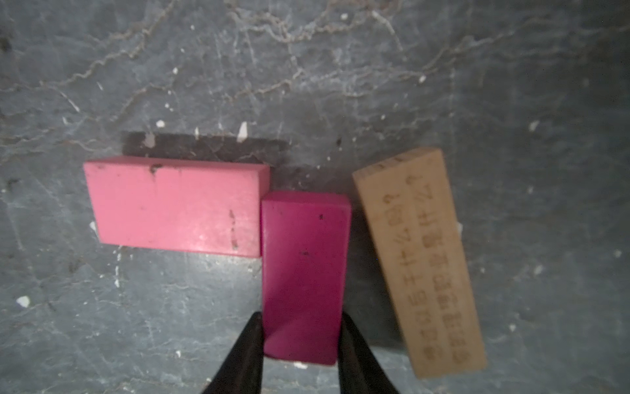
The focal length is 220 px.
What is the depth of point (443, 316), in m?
0.075
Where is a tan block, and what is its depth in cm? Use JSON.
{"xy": [419, 263], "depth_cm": 7.1}
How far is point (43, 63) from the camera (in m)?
0.081
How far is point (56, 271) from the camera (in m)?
0.105
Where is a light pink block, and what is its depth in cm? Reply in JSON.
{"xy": [174, 205], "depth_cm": 7.4}
